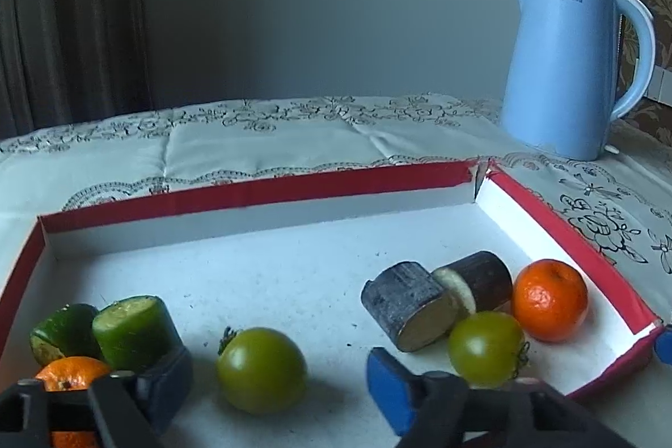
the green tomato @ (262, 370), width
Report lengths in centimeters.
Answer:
3.3 cm
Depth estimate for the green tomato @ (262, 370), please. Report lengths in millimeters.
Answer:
144 mm
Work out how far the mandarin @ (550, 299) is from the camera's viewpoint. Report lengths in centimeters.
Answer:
17.7 cm
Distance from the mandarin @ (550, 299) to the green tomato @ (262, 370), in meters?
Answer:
0.143 m
